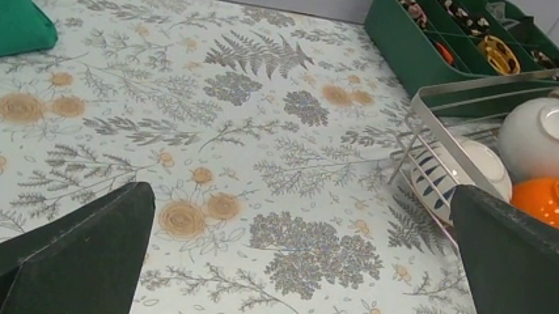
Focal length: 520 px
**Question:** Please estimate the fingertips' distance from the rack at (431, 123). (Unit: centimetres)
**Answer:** 36.6

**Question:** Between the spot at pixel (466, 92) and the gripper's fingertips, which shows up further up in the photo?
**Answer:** the spot at pixel (466, 92)

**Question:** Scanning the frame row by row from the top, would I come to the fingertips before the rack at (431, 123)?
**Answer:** no

